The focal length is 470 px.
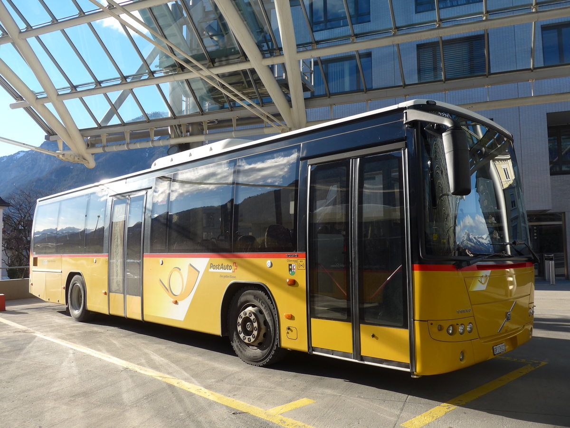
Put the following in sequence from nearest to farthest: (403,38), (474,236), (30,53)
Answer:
(474,236) < (403,38) < (30,53)

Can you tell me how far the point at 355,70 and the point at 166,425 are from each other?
1269cm

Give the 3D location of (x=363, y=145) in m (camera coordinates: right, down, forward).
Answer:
(0.91, -0.79, 5.42)

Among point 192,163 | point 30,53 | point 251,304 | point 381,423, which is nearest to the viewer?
point 381,423

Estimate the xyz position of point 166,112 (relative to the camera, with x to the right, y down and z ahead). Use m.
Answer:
(-4.45, -3.79, 17.69)

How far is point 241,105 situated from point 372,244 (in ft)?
41.1

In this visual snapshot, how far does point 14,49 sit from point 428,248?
1778 cm

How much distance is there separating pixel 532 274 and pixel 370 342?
8.41 ft

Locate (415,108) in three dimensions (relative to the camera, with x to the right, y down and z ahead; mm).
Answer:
(1396, -1127, 5023)

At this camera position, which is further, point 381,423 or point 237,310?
point 237,310

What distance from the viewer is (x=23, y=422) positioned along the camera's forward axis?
4.61 m

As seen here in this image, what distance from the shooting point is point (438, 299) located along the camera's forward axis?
15.2 feet

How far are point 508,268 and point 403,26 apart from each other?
9.17 metres

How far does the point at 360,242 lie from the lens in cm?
528

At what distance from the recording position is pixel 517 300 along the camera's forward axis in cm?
563

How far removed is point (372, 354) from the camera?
5.04m

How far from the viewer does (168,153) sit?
742 inches

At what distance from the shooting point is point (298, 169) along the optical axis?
6207 millimetres

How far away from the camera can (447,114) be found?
17.4 feet

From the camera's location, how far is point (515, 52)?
1274 centimetres

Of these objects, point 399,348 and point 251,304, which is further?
point 251,304

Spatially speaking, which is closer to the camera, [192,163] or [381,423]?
[381,423]

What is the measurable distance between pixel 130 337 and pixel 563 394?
24.0 feet
